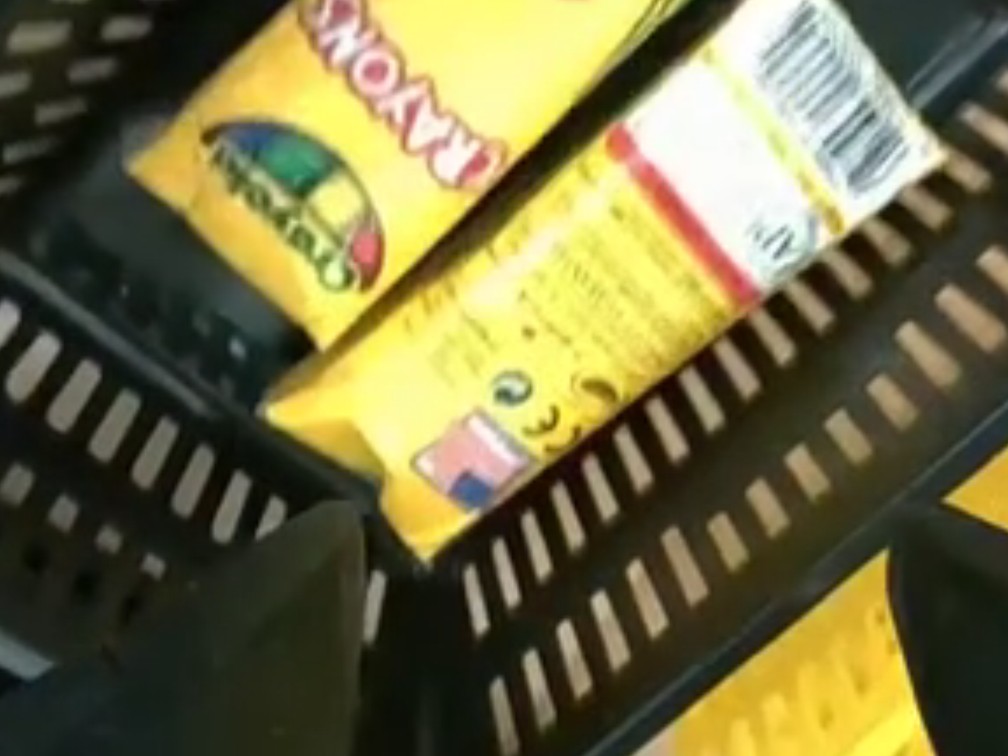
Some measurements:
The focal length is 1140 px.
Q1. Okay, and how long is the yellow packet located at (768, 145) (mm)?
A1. 82

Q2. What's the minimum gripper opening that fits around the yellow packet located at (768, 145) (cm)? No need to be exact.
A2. 3

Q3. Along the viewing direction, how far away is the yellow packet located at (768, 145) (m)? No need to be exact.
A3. 0.14

